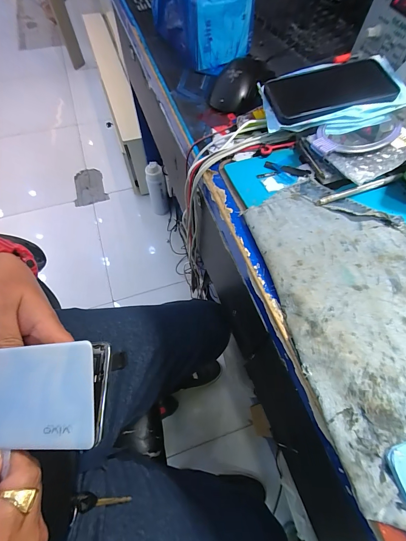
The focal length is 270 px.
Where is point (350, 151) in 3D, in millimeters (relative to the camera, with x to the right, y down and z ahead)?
(177, -141, 333)

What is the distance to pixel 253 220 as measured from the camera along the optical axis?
0.326 m

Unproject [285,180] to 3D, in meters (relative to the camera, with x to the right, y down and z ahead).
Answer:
(0.108, -0.116, 0.360)

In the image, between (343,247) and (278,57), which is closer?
(343,247)

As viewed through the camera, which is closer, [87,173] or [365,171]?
[365,171]

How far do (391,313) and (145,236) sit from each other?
129.6 cm

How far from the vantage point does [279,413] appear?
0.404 meters

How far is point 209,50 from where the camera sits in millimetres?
477

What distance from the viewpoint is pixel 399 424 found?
216 millimetres

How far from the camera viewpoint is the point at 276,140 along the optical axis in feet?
1.288

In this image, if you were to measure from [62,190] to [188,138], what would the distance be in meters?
1.879

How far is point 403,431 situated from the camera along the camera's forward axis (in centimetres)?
21.4

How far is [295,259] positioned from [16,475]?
0.300m

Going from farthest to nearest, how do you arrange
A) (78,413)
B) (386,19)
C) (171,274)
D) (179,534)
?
1. (171,274)
2. (386,19)
3. (179,534)
4. (78,413)

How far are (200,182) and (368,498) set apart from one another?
38.1 centimetres

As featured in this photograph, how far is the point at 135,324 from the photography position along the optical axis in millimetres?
492

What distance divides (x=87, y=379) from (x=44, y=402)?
0.127 ft

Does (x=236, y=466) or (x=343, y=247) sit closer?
(x=343, y=247)

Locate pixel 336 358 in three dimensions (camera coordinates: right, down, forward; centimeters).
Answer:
(12.3, 8.2, 24.5)

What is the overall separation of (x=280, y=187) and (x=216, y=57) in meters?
0.299

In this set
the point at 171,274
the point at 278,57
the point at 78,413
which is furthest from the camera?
the point at 171,274

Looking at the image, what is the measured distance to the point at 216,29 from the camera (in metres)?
0.455

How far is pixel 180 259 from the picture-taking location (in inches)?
47.89
